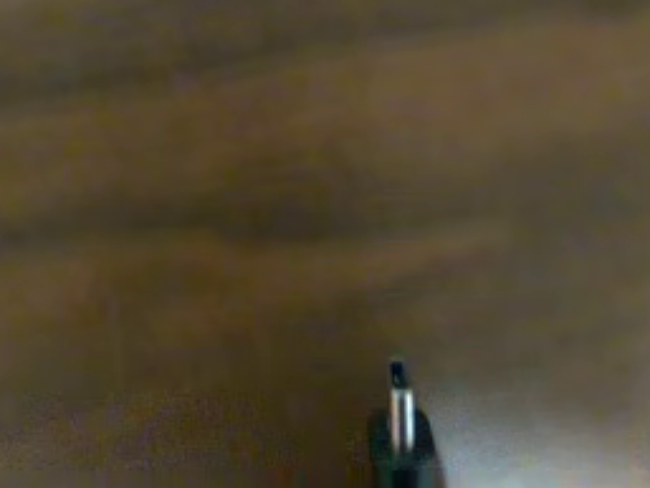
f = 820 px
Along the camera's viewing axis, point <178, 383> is 9 centimetres out.
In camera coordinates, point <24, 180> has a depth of 8 centimetres.
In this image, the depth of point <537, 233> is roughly 9 centimetres.
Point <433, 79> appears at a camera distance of 9 centimetres.
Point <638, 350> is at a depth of 9 centimetres.
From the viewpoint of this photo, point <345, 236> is 9 centimetres away.
